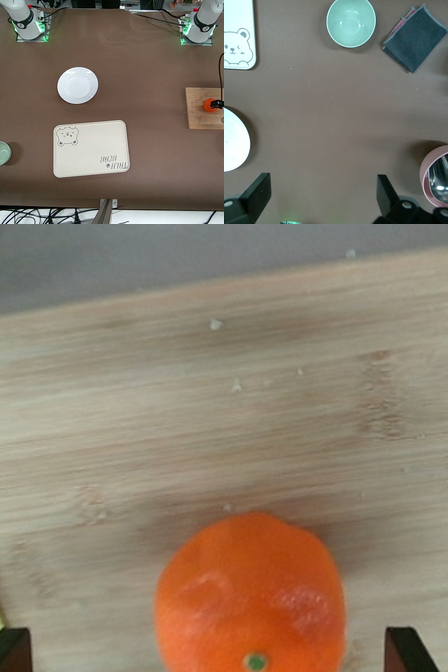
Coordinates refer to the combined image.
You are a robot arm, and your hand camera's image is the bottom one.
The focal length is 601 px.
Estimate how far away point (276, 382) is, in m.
0.23
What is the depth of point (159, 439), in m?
0.24
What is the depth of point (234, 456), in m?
0.24
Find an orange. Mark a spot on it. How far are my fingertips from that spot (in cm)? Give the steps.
Where the fingertips would meet: pixel (209, 641), depth ≈ 16.4 cm
Orange: pixel (249, 612), depth ≈ 20.0 cm
Ahead = object depth − fingertip depth = 20.0 − 16.4 = 3.6 cm
Right of the fingertips ≈ 1.1 cm
Down from the fingertips ≈ 0.4 cm
Straight-line distance = √(ahead² + right² + down²) = √(3.6² + 1.1² + 0.4²) = 3.8 cm
